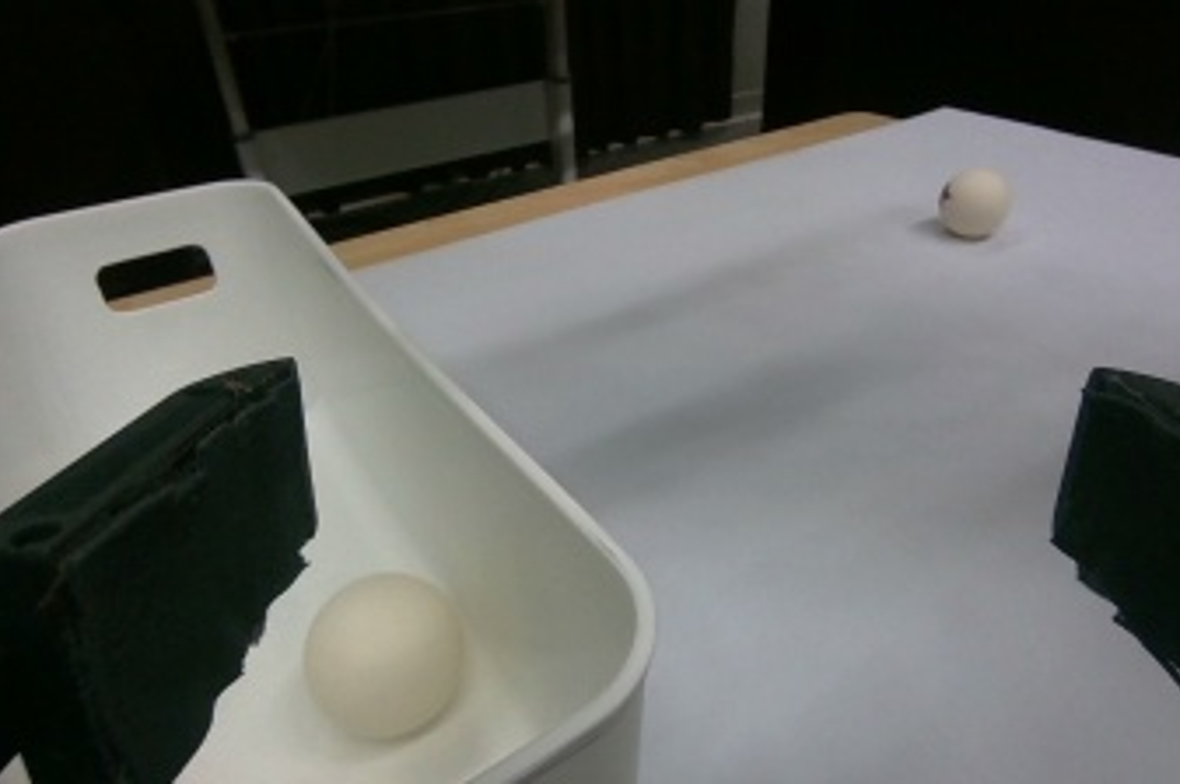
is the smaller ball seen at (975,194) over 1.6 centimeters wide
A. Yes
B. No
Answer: A
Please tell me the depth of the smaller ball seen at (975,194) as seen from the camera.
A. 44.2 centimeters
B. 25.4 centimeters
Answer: A
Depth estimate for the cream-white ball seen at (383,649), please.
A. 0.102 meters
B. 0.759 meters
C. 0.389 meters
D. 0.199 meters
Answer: D
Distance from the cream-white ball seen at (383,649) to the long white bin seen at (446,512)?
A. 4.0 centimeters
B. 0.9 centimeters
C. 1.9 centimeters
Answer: A
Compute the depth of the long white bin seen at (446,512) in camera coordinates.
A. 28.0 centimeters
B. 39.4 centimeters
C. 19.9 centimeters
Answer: C
